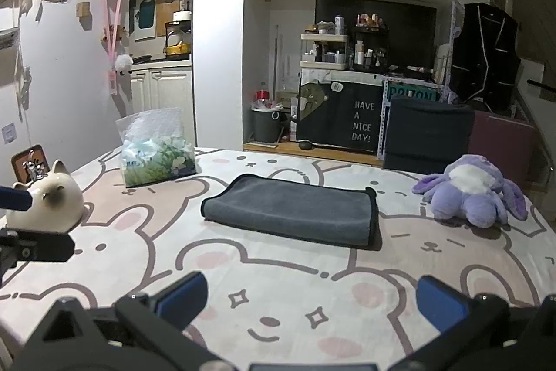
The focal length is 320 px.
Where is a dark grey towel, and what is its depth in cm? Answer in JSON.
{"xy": [328, 215], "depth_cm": 56.8}
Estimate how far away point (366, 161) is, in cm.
232.3
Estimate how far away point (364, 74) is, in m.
2.126
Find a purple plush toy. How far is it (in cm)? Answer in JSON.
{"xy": [466, 192], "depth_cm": 56.7}
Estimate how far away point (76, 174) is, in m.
0.706
